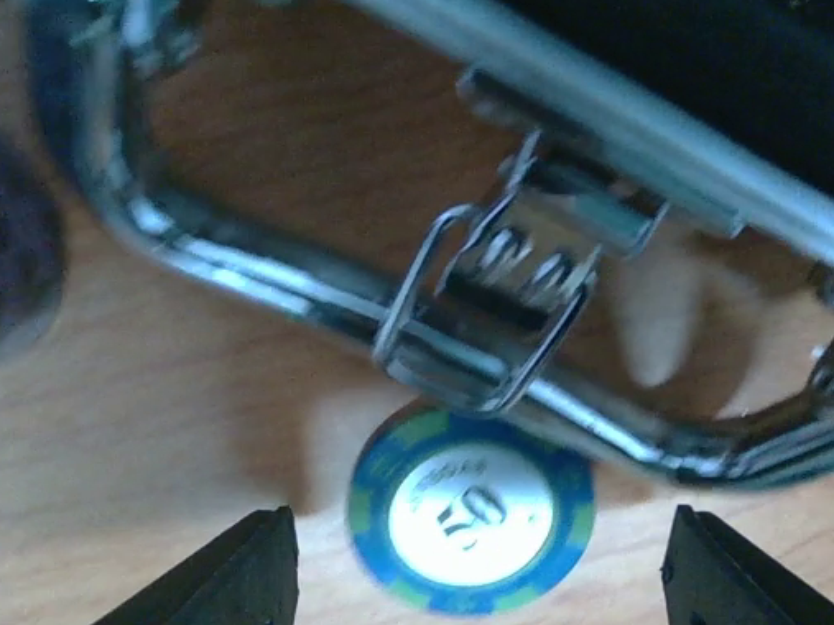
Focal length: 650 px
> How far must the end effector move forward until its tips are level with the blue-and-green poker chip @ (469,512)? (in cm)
0.7 cm
